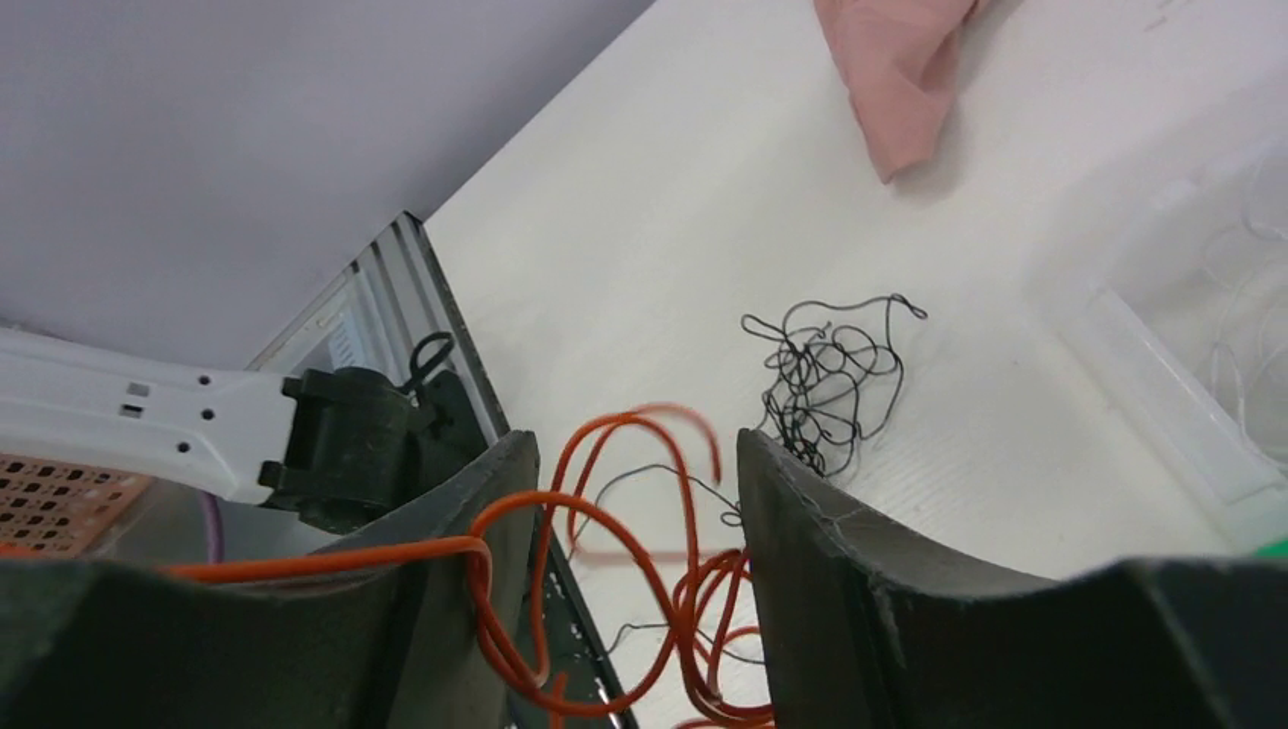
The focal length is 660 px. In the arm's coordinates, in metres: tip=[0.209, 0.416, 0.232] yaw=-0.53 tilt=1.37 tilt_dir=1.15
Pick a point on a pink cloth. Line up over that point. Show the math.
Pink cloth: at (892, 37)
Where the gripper would land: (854, 572)
Offset right in the picture ≈ 0.074 m
Offset up in the picture ≈ 0.276 m
Picture right, in the arm's axes = (cos(yaw), sin(yaw)) = (cos(-0.53), sin(-0.53)) = (0.863, -0.506)
Picture up, in the arm's axes = (-sin(yaw), cos(yaw)) = (0.506, 0.863)
Move = offset right · picture right + offset up · picture up = 0.074 · (0.863, -0.506) + 0.276 · (0.506, 0.863) = (0.204, 0.201) m
Goal = tip + move = (0.209, 0.416) + (0.204, 0.201) = (0.413, 0.617) m
Distance to move = √(0.204² + 0.201²) = 0.286 m
Lined up already (within 0.02 m)? 0.286 ≥ 0.02, so no
